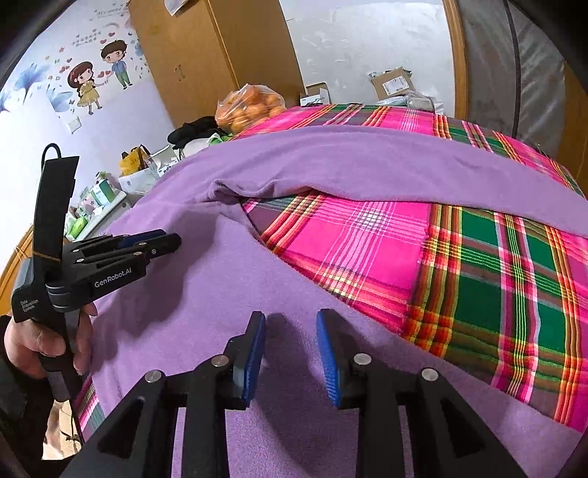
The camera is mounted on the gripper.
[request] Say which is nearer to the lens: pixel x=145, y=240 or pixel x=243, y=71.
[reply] Pixel x=145, y=240
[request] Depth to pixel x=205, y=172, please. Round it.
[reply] 0.31 m
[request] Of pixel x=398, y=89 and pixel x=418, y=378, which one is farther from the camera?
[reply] Pixel x=398, y=89
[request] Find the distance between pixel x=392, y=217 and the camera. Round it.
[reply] 0.17 m
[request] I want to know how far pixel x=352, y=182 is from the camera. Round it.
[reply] 0.21 m
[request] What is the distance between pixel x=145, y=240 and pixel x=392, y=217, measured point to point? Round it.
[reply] 0.22 m
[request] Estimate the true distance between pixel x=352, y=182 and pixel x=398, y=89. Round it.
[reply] 1.04 m
